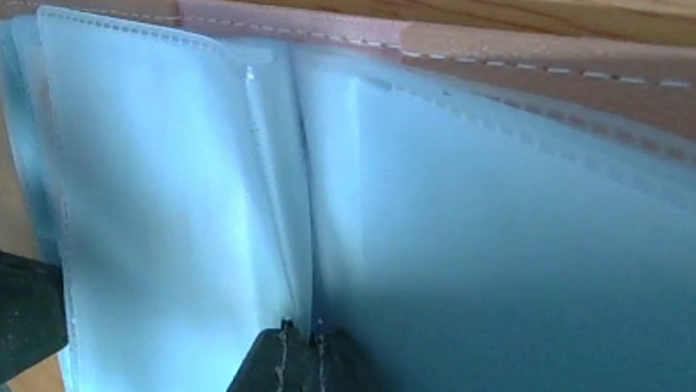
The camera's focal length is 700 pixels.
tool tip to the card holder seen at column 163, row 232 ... 29mm
